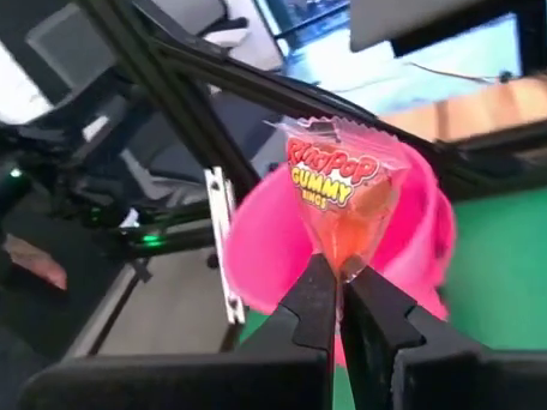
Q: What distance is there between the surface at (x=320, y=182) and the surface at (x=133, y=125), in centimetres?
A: The vector from the surface at (x=320, y=182) to the surface at (x=133, y=125) has a length of 54.2 cm.
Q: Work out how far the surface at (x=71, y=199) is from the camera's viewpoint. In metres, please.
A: Measured from the camera, the surface at (x=71, y=199) is 0.496 m away.
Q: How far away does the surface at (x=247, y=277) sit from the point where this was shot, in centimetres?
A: Seen from the camera, the surface at (x=247, y=277) lies at a depth of 24.4 cm.
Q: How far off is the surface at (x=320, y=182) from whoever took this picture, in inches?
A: From where the picture was taken, the surface at (x=320, y=182) is about 4.0 in away.
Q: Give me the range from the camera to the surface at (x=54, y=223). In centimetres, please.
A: The surface at (x=54, y=223) lies at roughly 51.1 cm from the camera.
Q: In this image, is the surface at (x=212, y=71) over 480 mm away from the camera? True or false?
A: false
